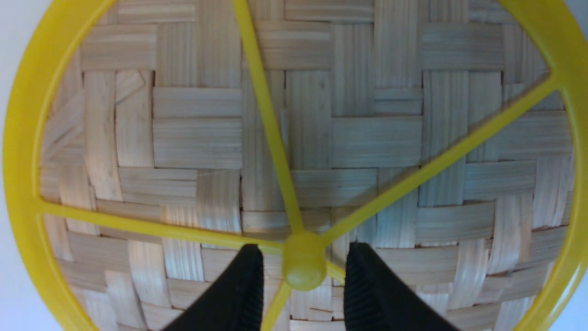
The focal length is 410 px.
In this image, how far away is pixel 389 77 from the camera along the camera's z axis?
12.8 centimetres

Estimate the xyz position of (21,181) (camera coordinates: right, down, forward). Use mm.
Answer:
(-100, 4, 151)

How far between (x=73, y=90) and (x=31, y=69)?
0.016 meters

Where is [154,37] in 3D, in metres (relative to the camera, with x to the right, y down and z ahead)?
(-0.045, -0.042, 0.131)

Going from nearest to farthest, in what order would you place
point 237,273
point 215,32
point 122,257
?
1. point 237,273
2. point 215,32
3. point 122,257

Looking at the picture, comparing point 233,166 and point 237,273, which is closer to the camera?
point 237,273

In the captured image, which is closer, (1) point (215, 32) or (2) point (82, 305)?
(1) point (215, 32)

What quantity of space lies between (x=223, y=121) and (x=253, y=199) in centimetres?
2.7

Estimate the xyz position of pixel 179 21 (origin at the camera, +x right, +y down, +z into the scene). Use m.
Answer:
(-0.036, -0.047, 0.130)

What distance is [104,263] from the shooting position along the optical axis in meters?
0.155

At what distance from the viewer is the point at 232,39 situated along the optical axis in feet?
0.420

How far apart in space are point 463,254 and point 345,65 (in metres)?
0.077

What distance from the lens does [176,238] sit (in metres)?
0.143

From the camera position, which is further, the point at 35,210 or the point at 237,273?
the point at 35,210

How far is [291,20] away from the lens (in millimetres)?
127

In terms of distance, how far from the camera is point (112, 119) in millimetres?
138

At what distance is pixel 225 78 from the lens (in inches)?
5.11

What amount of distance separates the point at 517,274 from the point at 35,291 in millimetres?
194

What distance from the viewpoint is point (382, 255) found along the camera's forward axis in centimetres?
14.2

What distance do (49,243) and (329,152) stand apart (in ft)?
0.370

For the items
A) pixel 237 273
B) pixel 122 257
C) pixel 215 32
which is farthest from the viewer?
pixel 122 257

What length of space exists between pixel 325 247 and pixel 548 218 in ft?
0.270

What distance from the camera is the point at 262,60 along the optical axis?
0.128 m
